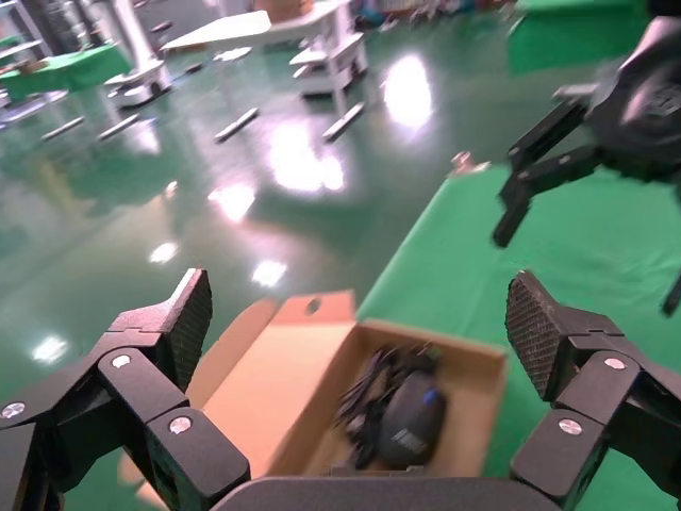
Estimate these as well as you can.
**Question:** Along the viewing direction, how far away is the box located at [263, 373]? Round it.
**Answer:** Around 0.60m.

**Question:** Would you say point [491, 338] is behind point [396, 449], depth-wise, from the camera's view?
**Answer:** yes

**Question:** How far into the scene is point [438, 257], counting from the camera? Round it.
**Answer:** Somewhere near 0.72m.

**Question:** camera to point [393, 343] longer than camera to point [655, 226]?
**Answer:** no

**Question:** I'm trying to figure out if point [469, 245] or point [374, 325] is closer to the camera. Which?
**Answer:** The closer one is point [374, 325].

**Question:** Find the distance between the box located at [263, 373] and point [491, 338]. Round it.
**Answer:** I'd say 0.29m.

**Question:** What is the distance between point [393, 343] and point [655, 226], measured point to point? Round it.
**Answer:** ~0.43m

